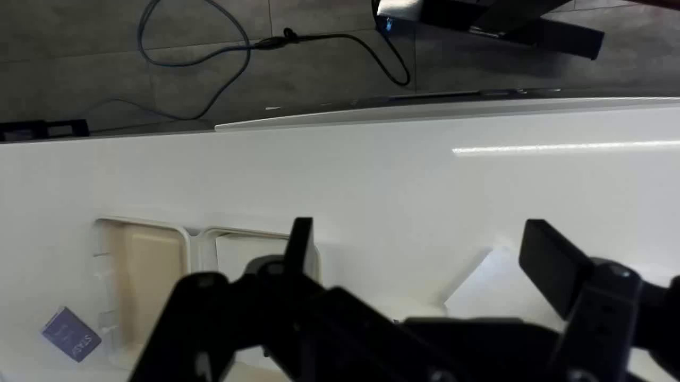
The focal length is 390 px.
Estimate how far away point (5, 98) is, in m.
1.393
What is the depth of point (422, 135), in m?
0.445
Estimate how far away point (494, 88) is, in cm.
113.2
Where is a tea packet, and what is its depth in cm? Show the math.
Pixel: (71, 334)
Endpoints: (51, 318), (91, 353)
Size in pixels = sqrt((91 - 51)^2 + (353 - 318)^2) = 53 px
Real size: about 7.9 cm
Depth = focal length * real size / size in pixels = 390 * 7.9 / 53 = 58.1 cm
